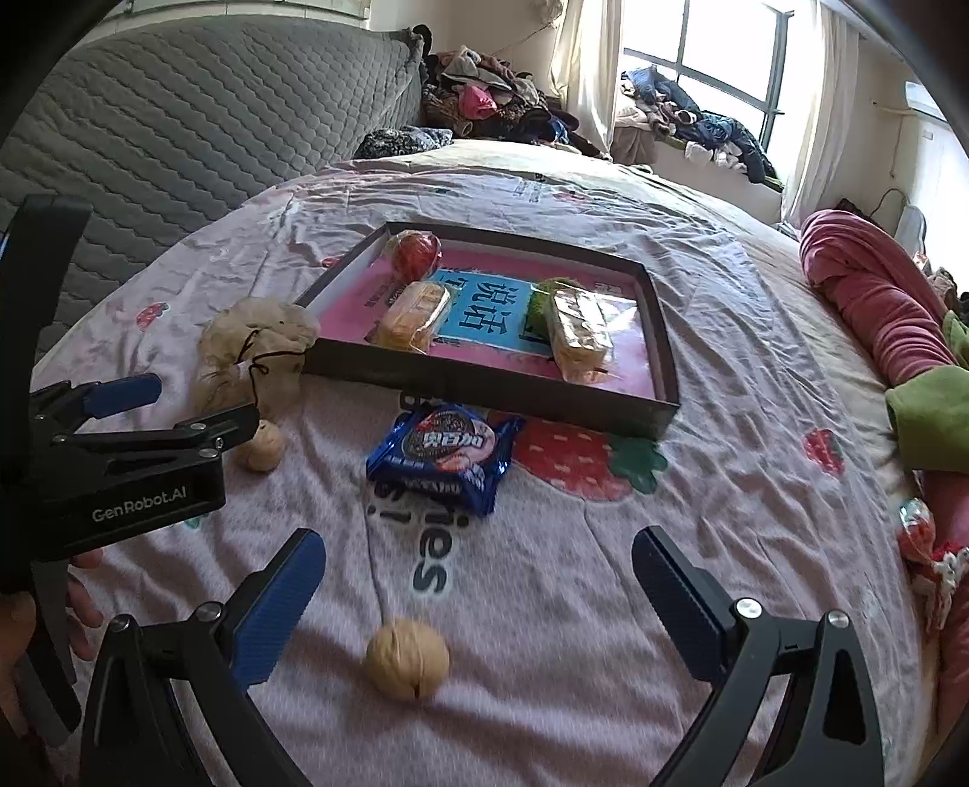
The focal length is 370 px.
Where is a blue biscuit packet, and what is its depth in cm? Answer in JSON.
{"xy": [442, 452], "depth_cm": 19.8}
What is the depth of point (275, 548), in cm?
16.5
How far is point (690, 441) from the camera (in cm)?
23.8
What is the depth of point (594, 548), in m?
0.18
